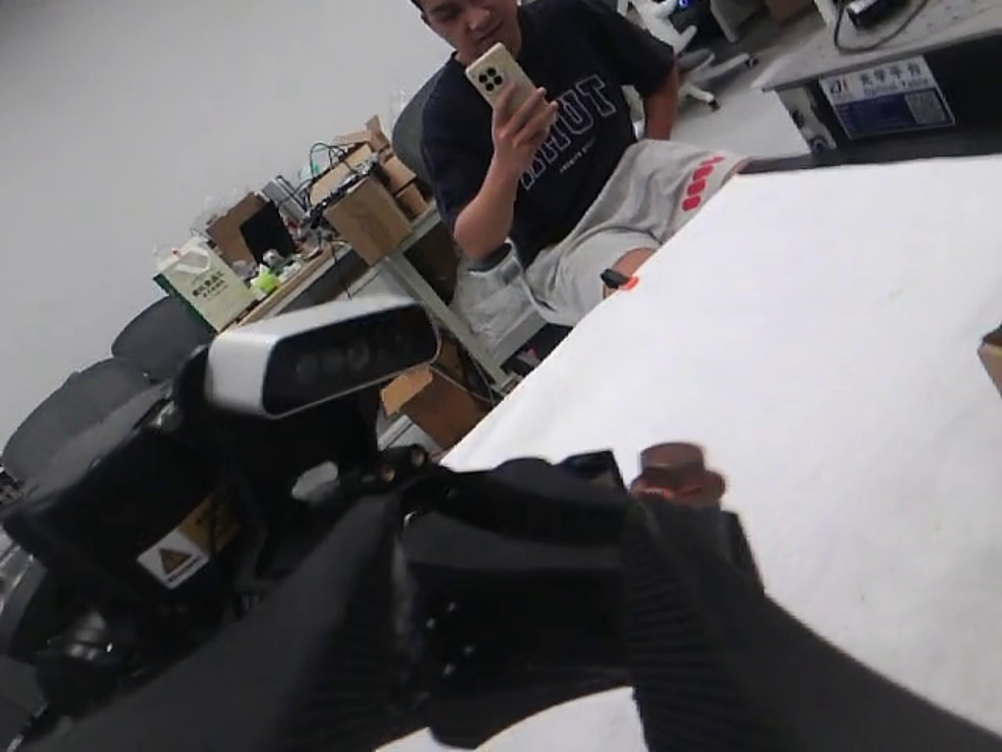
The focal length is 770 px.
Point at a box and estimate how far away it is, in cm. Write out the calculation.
Location: (367, 218)
Opposite edges: (348, 194), (393, 248)
Size in pixels = √((393 − 348)² + (248 − 194)²) = 70 px
Actual size ≈ 19.4 cm
Distance from the camera = focal length × actual size ÷ size in pixels = 770 × 19.4 ÷ 70 = 213.4 cm
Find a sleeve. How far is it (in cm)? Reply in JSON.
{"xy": [642, 58], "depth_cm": 149.7}
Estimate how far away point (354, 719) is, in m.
0.089
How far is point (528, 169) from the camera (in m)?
1.457
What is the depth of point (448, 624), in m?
0.148
